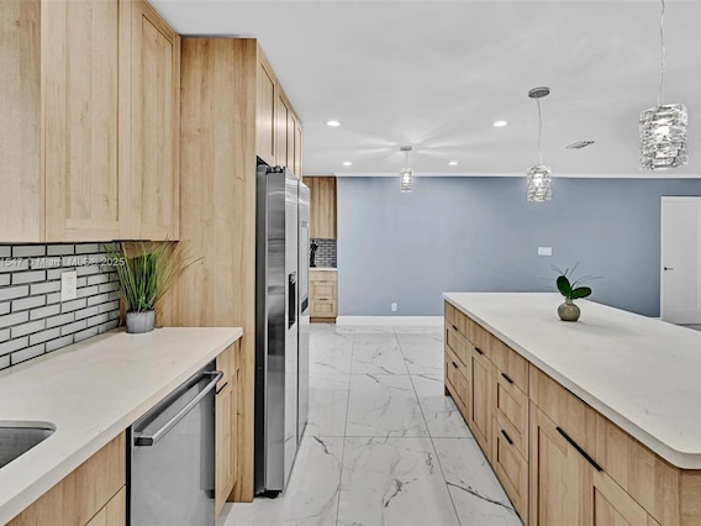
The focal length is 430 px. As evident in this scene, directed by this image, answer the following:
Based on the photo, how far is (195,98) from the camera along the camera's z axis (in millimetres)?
2137

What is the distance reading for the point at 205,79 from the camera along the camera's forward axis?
214 centimetres

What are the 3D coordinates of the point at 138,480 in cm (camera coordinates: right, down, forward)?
(-58, 60, 118)

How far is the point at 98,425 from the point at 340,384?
3020 mm

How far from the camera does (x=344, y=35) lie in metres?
2.15

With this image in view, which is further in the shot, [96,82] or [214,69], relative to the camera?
[214,69]

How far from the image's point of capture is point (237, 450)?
6.91 feet

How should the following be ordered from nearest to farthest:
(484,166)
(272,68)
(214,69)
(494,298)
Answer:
(214,69)
(272,68)
(494,298)
(484,166)

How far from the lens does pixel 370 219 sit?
6638 mm

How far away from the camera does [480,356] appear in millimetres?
2558

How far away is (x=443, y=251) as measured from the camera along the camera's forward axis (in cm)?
664

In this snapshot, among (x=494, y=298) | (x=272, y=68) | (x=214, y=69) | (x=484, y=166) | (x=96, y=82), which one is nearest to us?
(x=96, y=82)

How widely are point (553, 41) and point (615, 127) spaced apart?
2.09 metres

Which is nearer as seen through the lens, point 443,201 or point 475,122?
point 475,122

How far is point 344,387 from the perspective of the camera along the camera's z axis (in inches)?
151

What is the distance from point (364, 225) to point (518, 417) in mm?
4940

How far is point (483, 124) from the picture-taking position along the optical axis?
3.72 meters

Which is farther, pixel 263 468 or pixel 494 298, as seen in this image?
pixel 494 298

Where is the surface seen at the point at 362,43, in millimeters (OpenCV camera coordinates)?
(63, -1147, 2232)

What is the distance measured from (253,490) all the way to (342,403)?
53.9 inches

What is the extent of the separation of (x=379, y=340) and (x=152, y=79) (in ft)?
14.6

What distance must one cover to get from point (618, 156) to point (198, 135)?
4981mm

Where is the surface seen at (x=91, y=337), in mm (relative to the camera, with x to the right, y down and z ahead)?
(-1146, 332, 1924)
